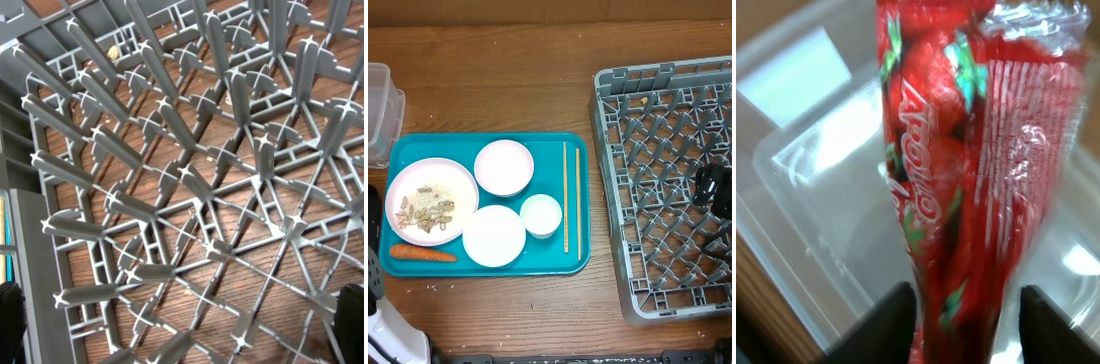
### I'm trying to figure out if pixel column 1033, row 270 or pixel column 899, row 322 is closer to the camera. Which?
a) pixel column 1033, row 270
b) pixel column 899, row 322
b)

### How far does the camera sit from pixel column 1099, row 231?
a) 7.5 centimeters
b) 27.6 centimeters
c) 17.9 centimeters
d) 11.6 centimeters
b)

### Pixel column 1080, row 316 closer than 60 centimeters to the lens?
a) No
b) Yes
b)

